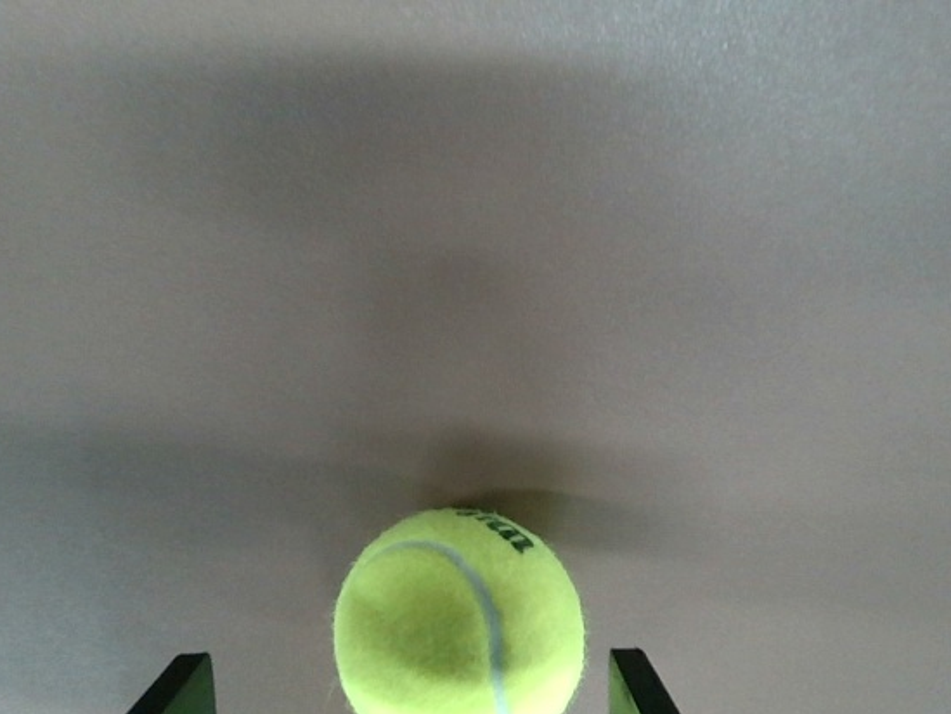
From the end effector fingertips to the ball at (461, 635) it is 2 cm.
